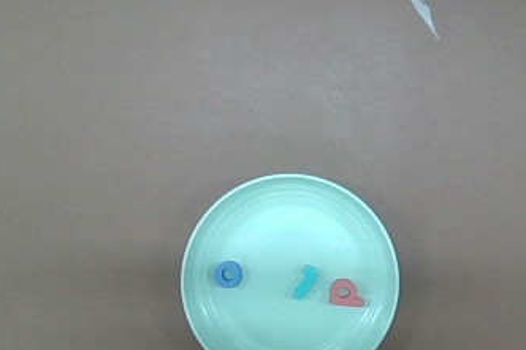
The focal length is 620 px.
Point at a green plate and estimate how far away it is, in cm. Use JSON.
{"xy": [289, 281], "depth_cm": 57.6}
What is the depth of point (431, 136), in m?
0.57
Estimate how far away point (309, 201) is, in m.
0.57
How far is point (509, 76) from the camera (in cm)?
57.0
